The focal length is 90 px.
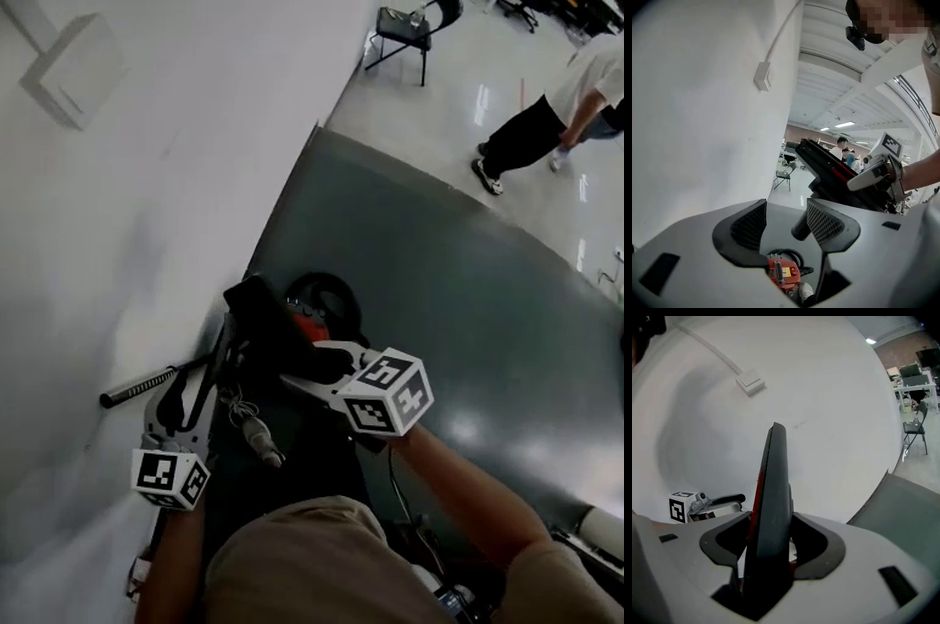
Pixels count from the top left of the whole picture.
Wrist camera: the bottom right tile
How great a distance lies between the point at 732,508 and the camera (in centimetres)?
17.4

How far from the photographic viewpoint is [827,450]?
18.51 inches

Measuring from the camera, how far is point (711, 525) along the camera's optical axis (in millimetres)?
55

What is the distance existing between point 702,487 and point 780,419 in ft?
1.624

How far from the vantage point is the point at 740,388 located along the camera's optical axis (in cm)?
26.9

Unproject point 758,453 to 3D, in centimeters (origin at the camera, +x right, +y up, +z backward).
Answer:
(-11.9, 7.2, -37.3)

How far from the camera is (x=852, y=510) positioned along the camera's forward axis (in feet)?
2.494

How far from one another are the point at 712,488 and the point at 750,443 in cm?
28.7

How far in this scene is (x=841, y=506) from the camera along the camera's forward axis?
66.1cm

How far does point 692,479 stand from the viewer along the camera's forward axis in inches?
12.05

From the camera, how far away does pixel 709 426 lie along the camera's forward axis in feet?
0.915

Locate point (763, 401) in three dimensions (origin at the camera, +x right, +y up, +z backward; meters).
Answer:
(-0.087, 0.286, -0.316)

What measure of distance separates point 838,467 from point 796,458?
293 mm

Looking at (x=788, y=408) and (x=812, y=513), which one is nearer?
(x=788, y=408)

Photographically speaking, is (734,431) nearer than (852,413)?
Yes

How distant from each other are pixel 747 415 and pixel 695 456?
0.981ft

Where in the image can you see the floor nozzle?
(774, 478)

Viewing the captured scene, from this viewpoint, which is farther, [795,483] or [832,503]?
[832,503]
